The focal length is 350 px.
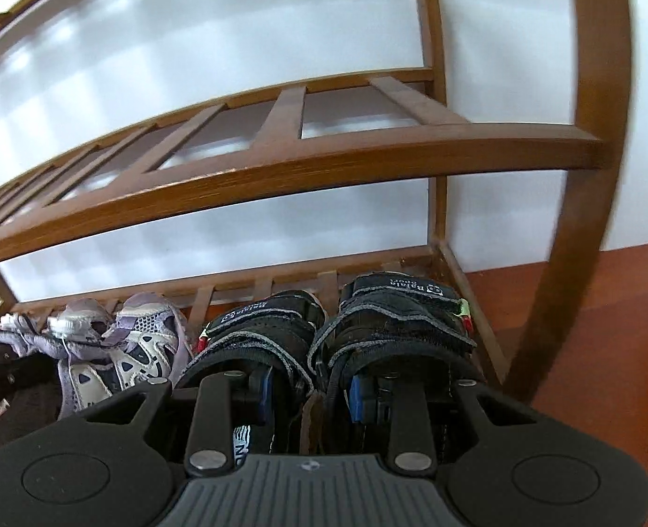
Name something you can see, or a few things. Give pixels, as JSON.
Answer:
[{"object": "black sandals", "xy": [393, 316]}]

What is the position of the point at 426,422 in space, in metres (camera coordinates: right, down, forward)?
(0.022, 0.034, 0.067)

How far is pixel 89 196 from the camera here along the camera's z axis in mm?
100

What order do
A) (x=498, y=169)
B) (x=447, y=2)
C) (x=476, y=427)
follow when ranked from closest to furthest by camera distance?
(x=476, y=427) < (x=498, y=169) < (x=447, y=2)

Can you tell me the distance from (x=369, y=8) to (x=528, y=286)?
1.170 feet

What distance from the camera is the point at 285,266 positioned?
0.391m

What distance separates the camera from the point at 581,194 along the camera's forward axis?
0.104 m

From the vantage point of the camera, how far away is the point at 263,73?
0.893 feet

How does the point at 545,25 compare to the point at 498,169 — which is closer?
the point at 498,169

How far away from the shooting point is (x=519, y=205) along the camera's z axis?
0.350 metres

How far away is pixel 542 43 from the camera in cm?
24.1

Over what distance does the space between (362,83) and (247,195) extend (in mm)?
212

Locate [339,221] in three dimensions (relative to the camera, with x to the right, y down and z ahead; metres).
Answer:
(0.016, -0.044, 0.366)

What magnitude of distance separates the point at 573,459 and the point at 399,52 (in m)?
0.312

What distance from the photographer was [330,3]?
0.775ft

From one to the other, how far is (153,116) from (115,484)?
0.330 metres

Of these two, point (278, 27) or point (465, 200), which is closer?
point (278, 27)

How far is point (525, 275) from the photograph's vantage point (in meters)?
0.399
